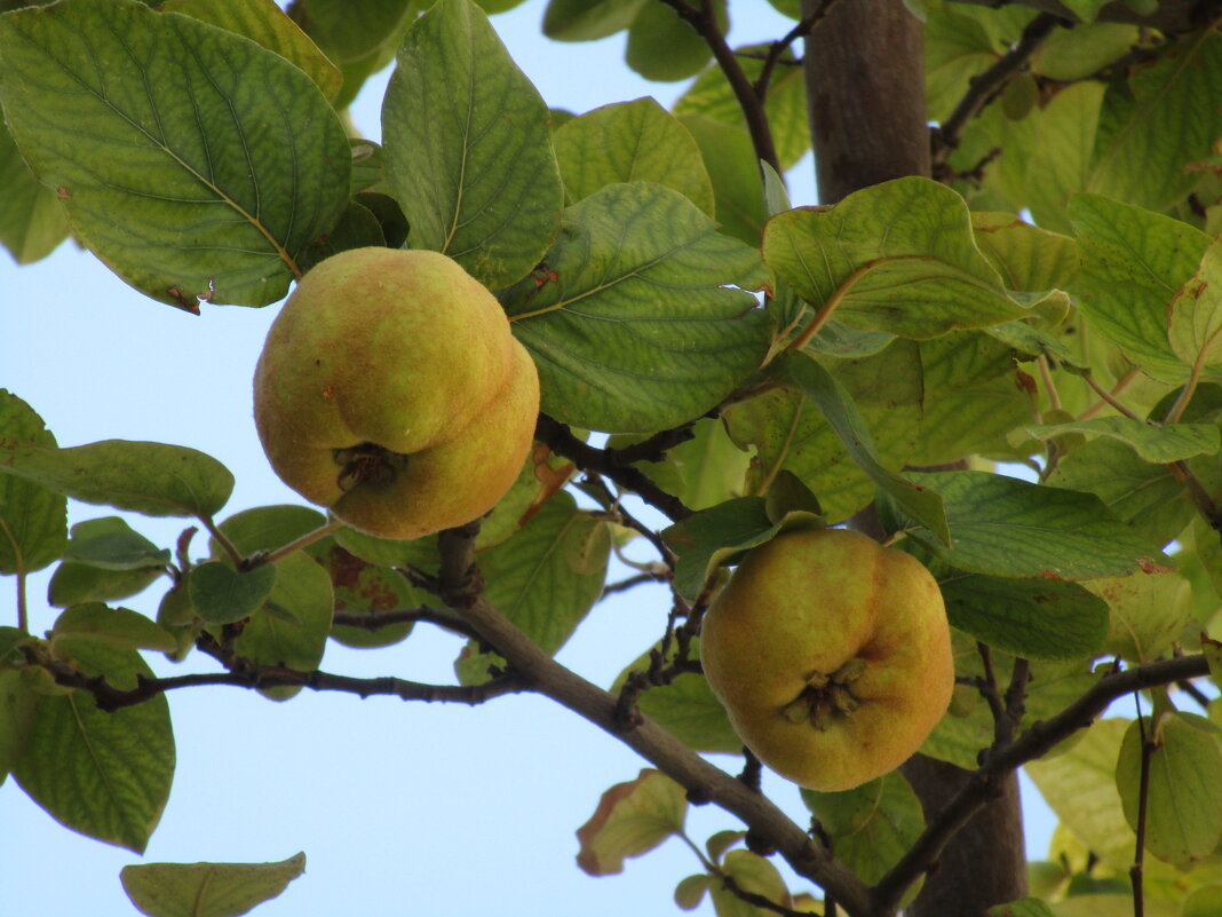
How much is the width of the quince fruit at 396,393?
73 mm.

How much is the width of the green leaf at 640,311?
67 mm.

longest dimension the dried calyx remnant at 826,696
26 mm.

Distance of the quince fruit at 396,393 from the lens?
446 mm.

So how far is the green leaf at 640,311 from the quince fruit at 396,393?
98 mm.

